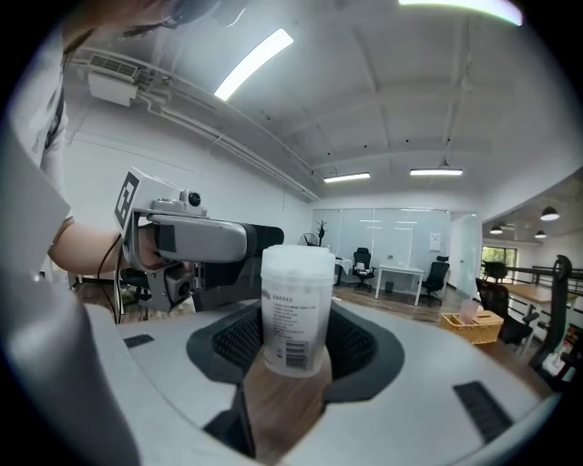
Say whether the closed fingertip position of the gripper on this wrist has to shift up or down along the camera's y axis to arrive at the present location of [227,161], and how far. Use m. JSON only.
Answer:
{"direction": "up", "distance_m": 1.603}

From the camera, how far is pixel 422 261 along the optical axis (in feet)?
8.777

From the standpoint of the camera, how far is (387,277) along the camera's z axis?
3147 mm

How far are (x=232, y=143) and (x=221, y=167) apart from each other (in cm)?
60.8

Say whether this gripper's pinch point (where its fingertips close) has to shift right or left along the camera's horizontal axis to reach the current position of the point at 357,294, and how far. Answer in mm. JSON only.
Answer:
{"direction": "right", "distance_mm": 1443}

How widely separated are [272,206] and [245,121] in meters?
2.154

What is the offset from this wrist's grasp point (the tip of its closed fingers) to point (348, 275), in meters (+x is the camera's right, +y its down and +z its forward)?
(1.537, 1.156, 3.607)

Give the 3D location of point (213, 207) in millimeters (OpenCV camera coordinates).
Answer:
(-1608, -501, 2459)

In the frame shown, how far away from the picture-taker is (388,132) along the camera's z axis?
2.250 m

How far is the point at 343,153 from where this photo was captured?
3.315 metres

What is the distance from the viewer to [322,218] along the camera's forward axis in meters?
4.658

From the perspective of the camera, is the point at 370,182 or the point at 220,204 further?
the point at 370,182

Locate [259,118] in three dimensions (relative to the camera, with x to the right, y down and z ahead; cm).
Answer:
(-79.4, -253.8, 246.9)

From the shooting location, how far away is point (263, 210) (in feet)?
11.344

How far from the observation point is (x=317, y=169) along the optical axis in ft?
13.837

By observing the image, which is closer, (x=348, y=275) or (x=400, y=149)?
(x=400, y=149)

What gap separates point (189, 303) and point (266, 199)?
9.253 feet

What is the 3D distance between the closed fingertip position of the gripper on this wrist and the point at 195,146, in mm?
3202

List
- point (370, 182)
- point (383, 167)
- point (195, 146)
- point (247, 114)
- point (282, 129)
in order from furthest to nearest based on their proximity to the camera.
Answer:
1. point (370, 182)
2. point (383, 167)
3. point (282, 129)
4. point (247, 114)
5. point (195, 146)

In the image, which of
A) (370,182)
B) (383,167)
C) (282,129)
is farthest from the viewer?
(370,182)

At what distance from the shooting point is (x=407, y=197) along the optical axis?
121.22 inches

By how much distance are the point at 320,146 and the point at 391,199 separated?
2.463 meters

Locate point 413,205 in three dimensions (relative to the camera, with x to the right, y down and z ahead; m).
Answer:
(3.151, -0.752, 2.972)

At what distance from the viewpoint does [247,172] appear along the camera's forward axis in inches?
118.58

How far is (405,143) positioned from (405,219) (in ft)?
6.298

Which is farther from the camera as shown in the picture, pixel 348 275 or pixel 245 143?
pixel 348 275

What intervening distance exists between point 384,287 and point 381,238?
4.287 ft
